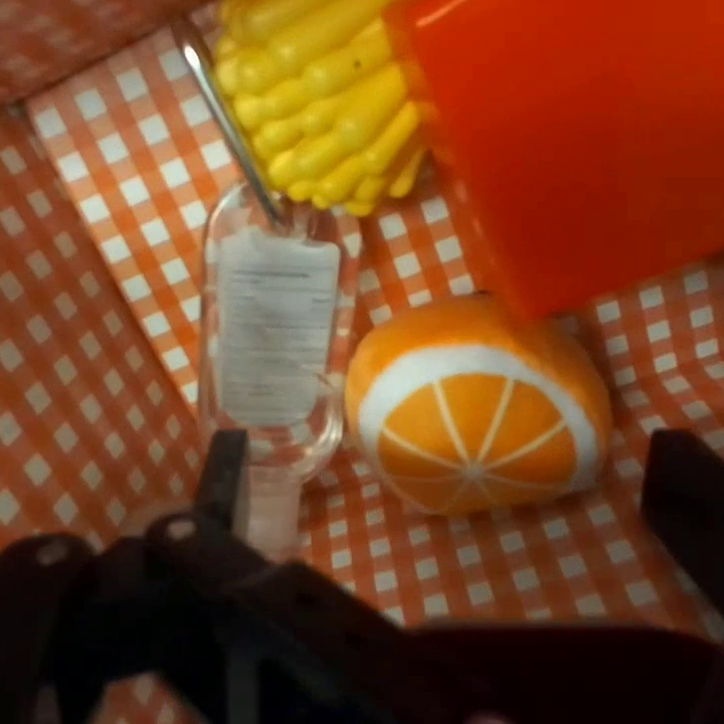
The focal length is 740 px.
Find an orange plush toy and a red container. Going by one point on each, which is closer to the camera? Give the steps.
Orange plush toy: pixel (476, 421), depth ≈ 16.1 cm
Red container: pixel (617, 142), depth ≈ 12.8 cm
Compare the depths: 12.8 < 16.1
Closer to the camera: red container
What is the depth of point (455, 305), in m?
0.170
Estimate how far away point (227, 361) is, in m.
0.186
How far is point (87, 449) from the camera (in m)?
0.169
